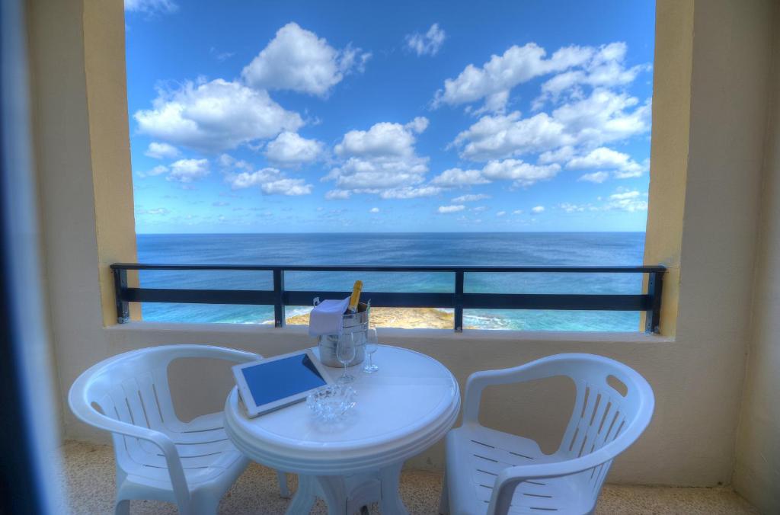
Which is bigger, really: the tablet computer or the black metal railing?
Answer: black metal railing
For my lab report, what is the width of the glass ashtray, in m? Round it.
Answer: 0.11
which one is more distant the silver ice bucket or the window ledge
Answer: window ledge
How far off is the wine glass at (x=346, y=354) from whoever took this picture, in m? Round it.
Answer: 1.01
